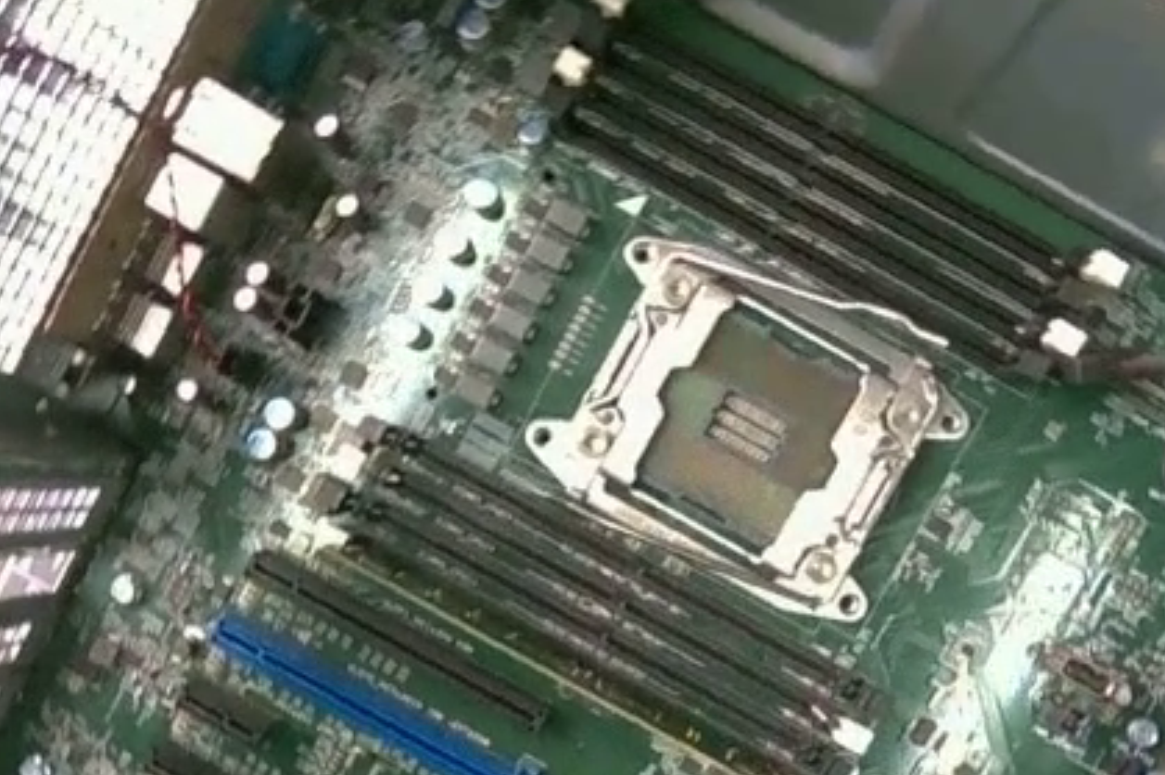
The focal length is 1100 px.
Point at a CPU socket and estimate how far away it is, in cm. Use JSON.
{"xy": [749, 426], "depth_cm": 29.5}
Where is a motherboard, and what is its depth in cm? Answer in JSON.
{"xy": [624, 476], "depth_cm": 29.3}
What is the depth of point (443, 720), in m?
0.303
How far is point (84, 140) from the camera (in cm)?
24.4
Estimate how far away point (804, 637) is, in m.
0.299
